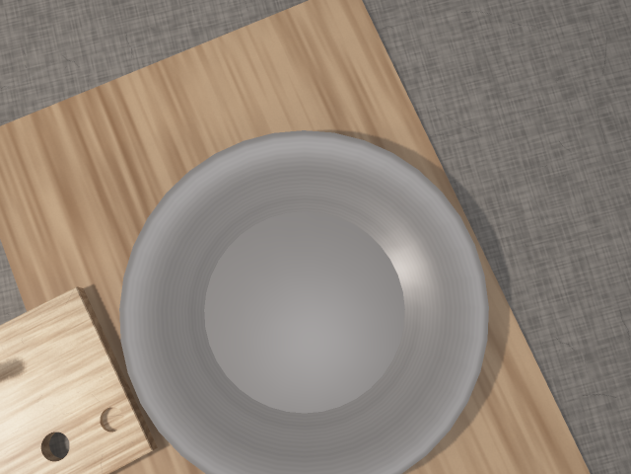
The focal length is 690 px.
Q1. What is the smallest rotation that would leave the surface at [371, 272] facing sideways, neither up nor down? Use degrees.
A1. 90

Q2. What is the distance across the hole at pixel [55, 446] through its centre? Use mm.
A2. 13

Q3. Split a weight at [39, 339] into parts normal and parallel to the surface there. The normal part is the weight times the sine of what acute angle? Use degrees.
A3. 90

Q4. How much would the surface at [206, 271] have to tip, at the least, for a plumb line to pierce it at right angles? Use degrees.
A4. 25

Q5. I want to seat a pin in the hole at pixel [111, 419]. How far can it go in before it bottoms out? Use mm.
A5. 4

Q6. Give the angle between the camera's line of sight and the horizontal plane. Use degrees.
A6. 80

